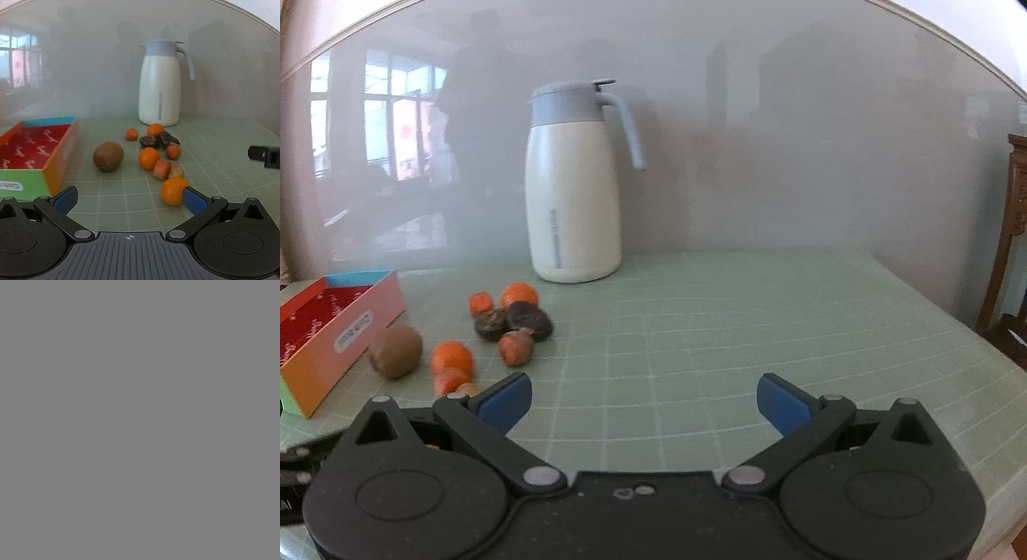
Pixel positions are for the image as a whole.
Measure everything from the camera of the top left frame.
Kindly provide the distance between the bright cardboard box at <22, 157> and the brown kiwi at <108, 158>.
a) 12.5 centimetres
b) 60.5 centimetres
c) 35.8 centimetres
d) 21.1 centimetres
d) 21.1 centimetres
the depth at the brown kiwi at <108, 158>?
a) 6.5 centimetres
b) 12.8 centimetres
c) 49.3 centimetres
d) 25.2 centimetres
d) 25.2 centimetres
What's the z-distance of the bright cardboard box at <22, 157> from the camera?
a) 99.0 centimetres
b) 28.6 centimetres
c) 184.1 centimetres
d) 53.2 centimetres
b) 28.6 centimetres
Would point <130, 159> be farther from the viewpoint than point <90, 48>?
a) No
b) Yes
a) No
Please report the distance between the lens and point <227, 28>.
a) 70.5 centimetres
b) 103.7 centimetres
c) 32.5 centimetres
d) 47.9 centimetres
d) 47.9 centimetres
I wonder if point <159, 250> is further away from the camera than point <172, 203>.
a) No
b) Yes
a) No
Camera-to-point <180, 134> range?
a) 43.1 centimetres
b) 13.0 centimetres
c) 7.2 centimetres
d) 23.7 centimetres
a) 43.1 centimetres
